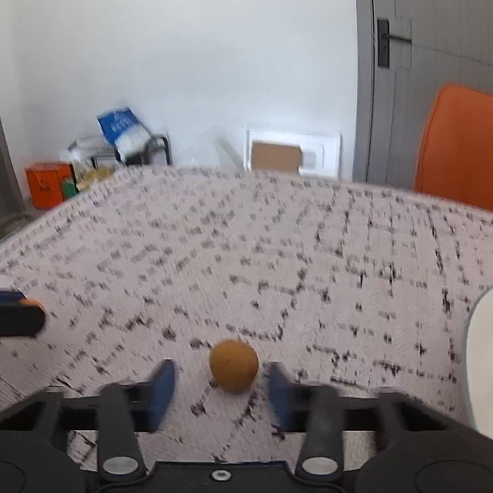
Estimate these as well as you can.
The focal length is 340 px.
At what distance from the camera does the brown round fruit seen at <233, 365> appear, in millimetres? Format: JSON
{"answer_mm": 162}

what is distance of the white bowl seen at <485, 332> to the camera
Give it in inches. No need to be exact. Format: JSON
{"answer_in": 6}

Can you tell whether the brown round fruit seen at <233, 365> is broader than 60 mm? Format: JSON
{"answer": false}

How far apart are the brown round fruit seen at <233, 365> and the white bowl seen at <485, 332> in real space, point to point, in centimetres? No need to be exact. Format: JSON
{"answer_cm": 14}

